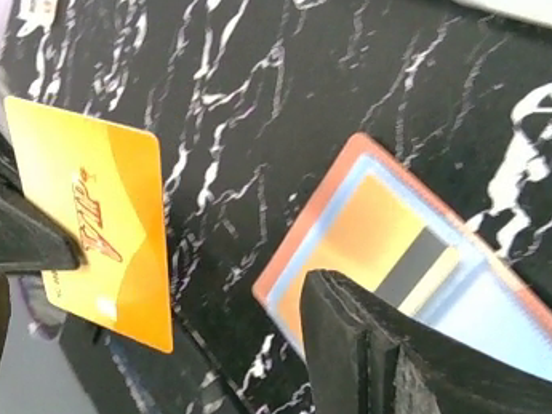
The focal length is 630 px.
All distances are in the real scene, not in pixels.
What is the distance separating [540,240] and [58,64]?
0.45 metres

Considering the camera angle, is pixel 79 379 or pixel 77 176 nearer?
pixel 77 176

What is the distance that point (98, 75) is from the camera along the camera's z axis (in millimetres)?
493

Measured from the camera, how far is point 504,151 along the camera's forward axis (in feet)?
0.83

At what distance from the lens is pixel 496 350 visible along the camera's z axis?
9.41 inches

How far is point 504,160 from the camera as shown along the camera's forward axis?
0.25 metres

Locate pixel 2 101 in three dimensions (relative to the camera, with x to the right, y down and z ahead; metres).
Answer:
(-0.300, -0.117, 0.658)

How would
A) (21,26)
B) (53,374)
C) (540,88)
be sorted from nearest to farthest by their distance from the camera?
(540,88), (53,374), (21,26)

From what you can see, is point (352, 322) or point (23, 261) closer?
point (352, 322)

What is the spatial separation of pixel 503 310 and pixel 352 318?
0.15 m

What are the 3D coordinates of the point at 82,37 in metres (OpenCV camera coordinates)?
(-0.164, -0.145, 0.519)

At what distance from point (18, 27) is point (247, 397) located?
48.0 centimetres

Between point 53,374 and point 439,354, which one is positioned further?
point 53,374

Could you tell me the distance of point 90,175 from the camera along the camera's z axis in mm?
177

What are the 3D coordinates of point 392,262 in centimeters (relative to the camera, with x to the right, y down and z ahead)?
(4.8, 2.3, 27.1)

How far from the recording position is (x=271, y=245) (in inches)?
13.42

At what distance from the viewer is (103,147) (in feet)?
0.55

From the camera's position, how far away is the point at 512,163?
0.25 m

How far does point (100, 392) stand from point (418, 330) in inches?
16.34

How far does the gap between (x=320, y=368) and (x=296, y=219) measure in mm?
199

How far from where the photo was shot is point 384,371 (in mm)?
92

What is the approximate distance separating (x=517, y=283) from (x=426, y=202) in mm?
47

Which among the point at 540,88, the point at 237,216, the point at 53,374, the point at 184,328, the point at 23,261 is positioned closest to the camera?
the point at 23,261
